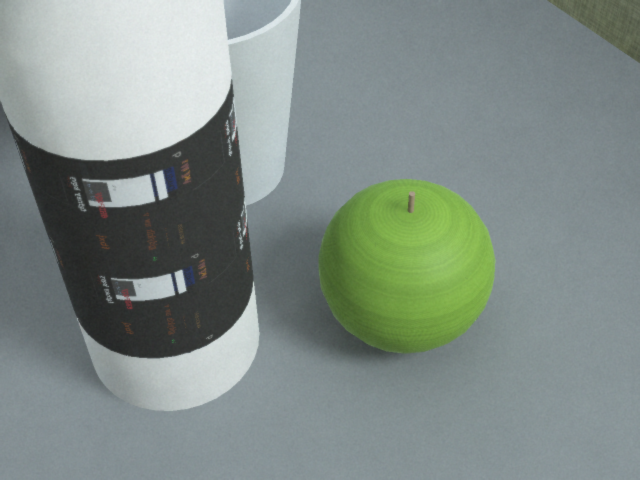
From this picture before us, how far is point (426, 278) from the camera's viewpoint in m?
0.38

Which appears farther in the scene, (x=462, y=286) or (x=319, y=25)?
(x=319, y=25)

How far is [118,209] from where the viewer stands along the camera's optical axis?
1.028ft

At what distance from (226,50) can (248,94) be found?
11.4 centimetres

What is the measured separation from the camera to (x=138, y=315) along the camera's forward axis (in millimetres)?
358

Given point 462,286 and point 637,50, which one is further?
point 637,50

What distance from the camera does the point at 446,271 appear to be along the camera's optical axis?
1.248 feet

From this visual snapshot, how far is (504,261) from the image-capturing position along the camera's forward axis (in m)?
0.46

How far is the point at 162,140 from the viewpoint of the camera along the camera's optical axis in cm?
29.7

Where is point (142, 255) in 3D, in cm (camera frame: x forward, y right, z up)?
(33.2, -6.1, -0.5)

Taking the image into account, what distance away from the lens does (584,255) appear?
46.3 centimetres

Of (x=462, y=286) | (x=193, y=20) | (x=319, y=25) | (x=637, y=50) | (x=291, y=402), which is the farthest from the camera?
(x=637, y=50)

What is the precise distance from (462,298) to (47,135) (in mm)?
177

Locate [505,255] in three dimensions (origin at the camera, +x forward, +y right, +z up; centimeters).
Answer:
(46.4, 9.0, -0.7)

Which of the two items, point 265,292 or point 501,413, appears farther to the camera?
point 265,292

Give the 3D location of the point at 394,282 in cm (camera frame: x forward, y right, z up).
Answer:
(37.9, 2.9, -1.7)

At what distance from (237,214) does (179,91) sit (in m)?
0.08

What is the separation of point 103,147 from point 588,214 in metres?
0.28

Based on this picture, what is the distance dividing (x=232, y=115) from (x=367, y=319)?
110mm

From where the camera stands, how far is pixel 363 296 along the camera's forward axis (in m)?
0.39

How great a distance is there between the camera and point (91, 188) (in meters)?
0.31

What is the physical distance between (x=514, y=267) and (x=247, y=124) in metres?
0.14

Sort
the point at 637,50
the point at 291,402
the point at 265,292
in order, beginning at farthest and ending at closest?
the point at 637,50 > the point at 265,292 > the point at 291,402
